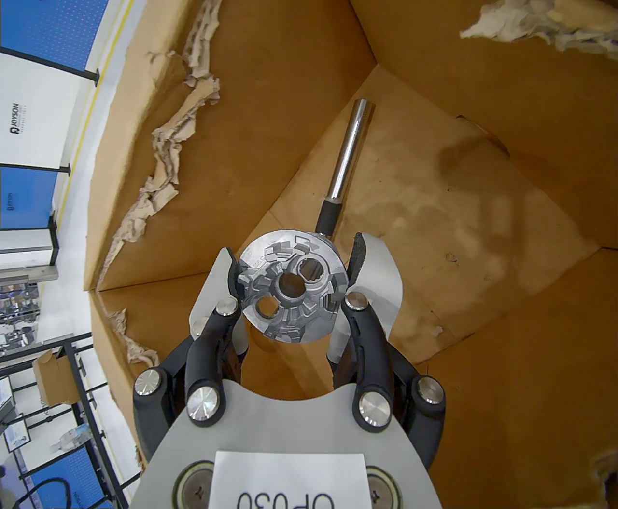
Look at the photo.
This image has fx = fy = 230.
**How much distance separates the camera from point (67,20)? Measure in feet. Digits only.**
5.3

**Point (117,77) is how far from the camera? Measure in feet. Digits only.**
6.1

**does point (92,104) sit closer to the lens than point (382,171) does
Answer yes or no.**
No

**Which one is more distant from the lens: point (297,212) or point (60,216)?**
point (60,216)

